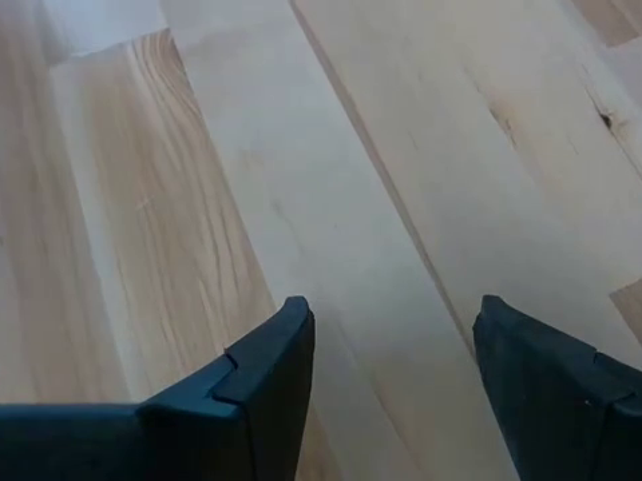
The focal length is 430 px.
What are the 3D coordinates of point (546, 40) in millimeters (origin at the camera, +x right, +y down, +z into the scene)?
(80, -71, 148)

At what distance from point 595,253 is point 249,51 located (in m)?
0.131

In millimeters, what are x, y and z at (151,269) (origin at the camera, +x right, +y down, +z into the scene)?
(-48, 8, 128)

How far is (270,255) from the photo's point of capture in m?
0.127

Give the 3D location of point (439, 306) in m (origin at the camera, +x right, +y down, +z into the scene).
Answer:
(0.033, 0.018, 0.118)

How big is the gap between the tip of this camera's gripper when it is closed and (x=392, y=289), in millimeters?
14

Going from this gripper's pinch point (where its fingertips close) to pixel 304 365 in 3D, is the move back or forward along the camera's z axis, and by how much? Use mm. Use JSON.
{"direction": "back", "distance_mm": 19}

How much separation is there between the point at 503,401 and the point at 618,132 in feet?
0.335

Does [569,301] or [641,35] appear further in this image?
[641,35]

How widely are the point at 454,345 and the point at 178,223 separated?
8.7 cm

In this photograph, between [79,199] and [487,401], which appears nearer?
[487,401]

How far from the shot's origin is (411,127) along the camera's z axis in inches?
5.48

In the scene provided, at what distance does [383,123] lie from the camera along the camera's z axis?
140 mm

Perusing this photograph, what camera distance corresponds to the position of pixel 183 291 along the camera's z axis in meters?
0.125

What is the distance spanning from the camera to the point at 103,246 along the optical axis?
0.132 meters

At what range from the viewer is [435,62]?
148 millimetres

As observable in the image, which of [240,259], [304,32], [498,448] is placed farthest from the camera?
[304,32]

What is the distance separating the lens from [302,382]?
0.089 meters

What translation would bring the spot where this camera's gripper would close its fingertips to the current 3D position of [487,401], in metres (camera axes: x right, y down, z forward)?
(0.025, 0.022, 0.000)

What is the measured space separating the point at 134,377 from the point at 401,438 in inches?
2.82

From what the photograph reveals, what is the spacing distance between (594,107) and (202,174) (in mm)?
130

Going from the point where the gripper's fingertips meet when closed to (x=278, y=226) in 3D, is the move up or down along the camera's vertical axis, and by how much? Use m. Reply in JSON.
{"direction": "up", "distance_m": 0.024}

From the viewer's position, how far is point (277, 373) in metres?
0.072

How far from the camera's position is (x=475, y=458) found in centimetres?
10.4

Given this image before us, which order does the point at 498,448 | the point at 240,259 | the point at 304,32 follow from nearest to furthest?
the point at 498,448
the point at 240,259
the point at 304,32

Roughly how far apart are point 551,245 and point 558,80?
2.41 inches

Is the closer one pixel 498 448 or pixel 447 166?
pixel 498 448
